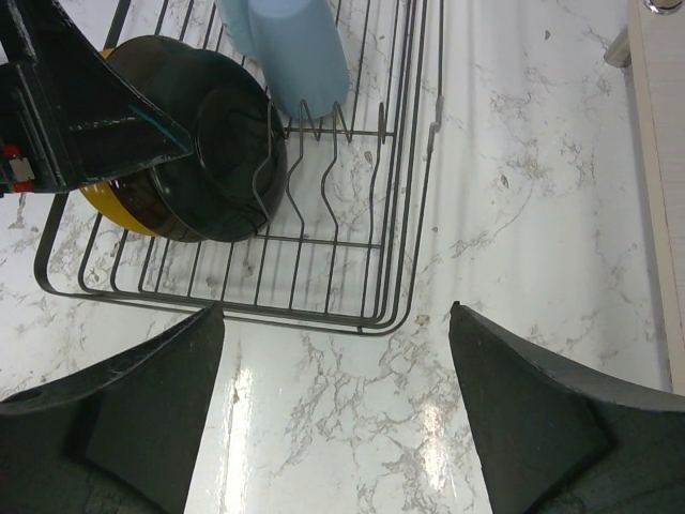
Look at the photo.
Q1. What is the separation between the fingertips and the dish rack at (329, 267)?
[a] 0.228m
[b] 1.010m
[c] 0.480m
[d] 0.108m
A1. [a]

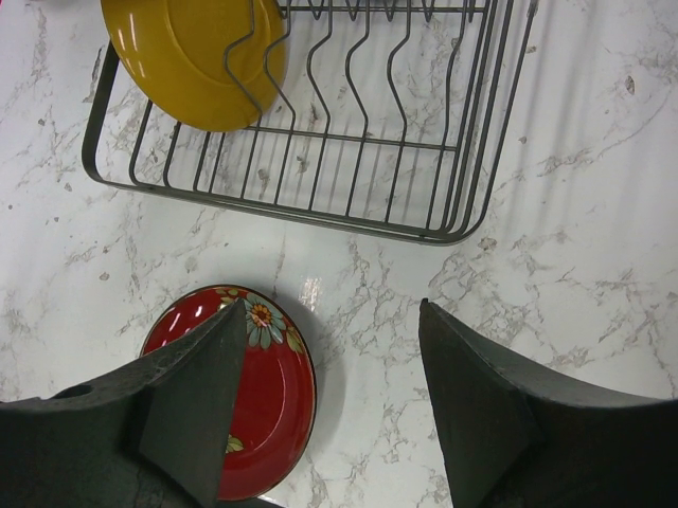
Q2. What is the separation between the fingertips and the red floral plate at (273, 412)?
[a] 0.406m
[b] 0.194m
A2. [b]

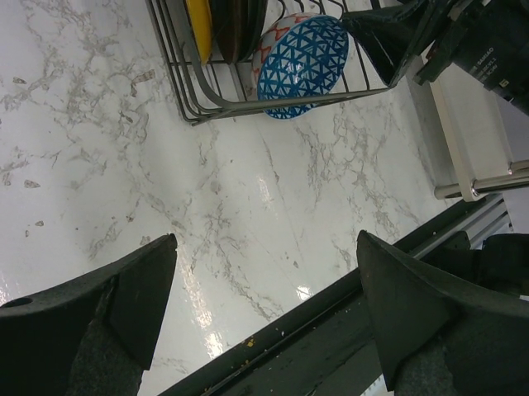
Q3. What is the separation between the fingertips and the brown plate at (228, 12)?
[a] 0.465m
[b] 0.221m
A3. [b]

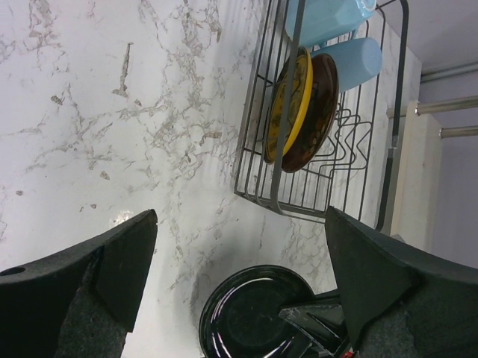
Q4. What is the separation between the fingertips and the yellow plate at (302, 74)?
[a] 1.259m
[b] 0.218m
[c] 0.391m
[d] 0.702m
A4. [b]

